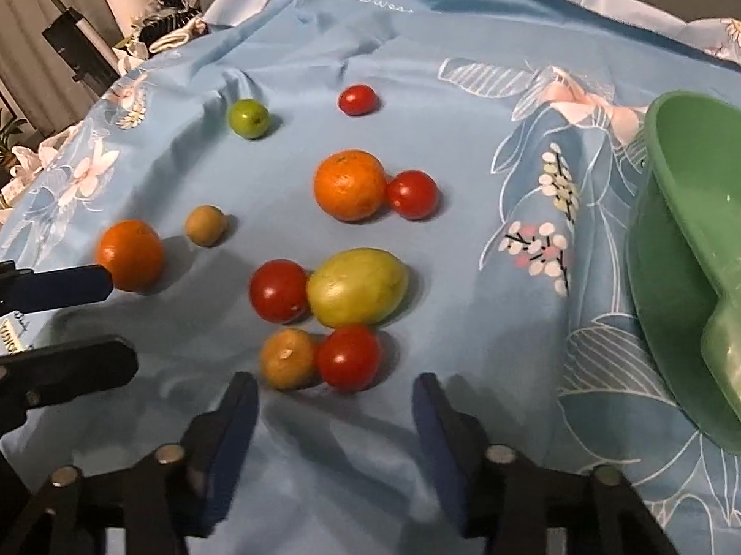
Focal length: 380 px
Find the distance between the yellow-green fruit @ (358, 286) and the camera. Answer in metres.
About 0.15 m from the camera.
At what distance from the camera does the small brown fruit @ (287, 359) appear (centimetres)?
About 15 cm.
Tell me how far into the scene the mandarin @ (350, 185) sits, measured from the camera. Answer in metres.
Around 0.19 m.
